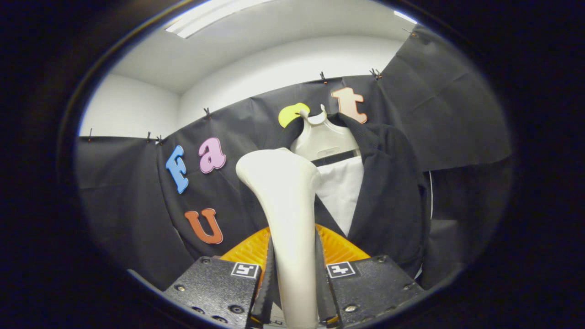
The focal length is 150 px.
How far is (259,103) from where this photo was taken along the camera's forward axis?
77.2 centimetres

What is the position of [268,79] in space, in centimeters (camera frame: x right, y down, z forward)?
(-19.7, -68.2, 83.2)

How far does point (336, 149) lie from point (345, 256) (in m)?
0.225

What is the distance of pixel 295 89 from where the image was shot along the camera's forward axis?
30.54 inches

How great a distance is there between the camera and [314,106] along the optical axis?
30.11 inches

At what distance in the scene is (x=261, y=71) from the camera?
0.864m

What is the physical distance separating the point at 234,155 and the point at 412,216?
2.639 feet

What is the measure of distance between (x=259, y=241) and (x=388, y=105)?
100.5 centimetres

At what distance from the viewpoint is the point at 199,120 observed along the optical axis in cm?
77.5

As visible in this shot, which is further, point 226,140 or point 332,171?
point 226,140

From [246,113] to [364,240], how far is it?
857 millimetres

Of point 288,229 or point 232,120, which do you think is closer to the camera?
point 288,229

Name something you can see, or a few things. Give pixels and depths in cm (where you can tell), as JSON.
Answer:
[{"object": "long light strip", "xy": [205, 18]}, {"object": "white hanger", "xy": [322, 137]}, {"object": "dark jacket", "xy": [388, 183], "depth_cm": 22.4}, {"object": "garment steamer", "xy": [285, 201], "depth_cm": 12.0}, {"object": "white room wall", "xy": [274, 68], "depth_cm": 83.8}]

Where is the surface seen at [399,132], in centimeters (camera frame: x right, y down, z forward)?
(21.9, -8.2, 25.0)

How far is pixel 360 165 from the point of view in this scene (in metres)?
0.249

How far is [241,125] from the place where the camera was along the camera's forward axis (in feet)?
2.508

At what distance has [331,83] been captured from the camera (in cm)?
78.5

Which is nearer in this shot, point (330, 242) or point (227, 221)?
point (330, 242)
